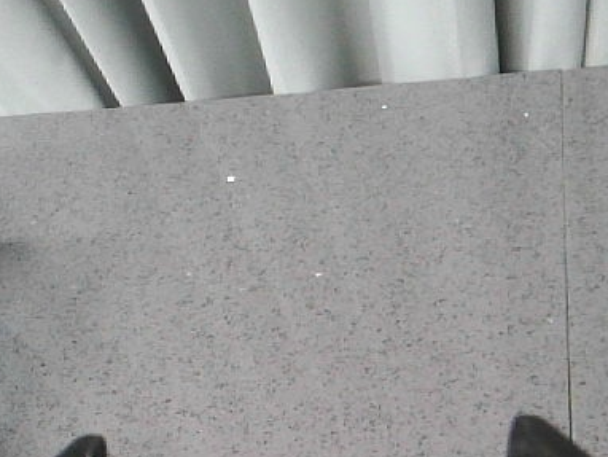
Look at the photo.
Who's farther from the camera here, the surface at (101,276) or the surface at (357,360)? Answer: surface at (101,276)
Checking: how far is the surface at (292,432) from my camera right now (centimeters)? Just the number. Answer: 43.2
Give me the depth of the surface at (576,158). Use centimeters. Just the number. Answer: 52.4
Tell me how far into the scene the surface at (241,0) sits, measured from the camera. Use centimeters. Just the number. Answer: 65.4
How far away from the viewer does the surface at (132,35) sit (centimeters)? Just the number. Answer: 67.8
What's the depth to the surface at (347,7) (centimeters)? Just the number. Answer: 62.7
